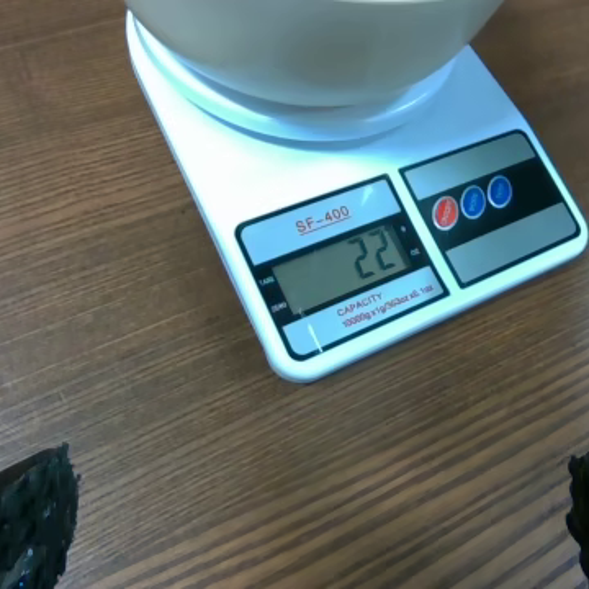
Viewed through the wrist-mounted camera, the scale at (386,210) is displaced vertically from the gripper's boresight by 0.9 centimeters up.
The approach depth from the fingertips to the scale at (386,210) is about 13.6 centimeters.
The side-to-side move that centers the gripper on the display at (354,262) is 0.8 centimeters to the right.
